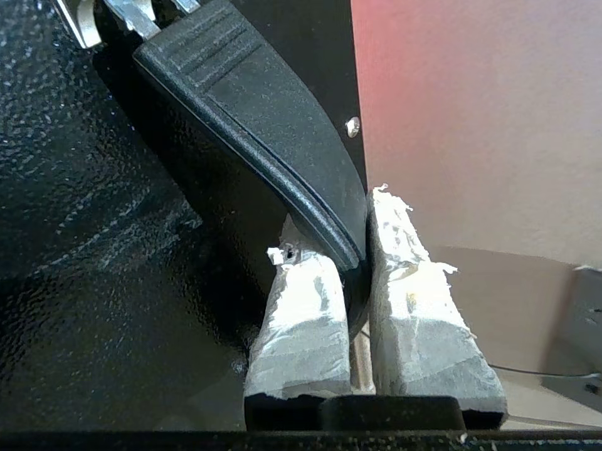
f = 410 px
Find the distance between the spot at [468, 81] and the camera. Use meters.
About 0.316 meters.
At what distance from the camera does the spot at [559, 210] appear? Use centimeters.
About 32.6 centimeters.
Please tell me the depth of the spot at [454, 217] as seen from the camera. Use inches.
About 15.4 inches.
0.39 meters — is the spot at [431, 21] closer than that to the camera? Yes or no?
Yes.
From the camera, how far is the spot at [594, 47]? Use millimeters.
About 258 millimeters.
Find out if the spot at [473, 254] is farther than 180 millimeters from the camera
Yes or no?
Yes.
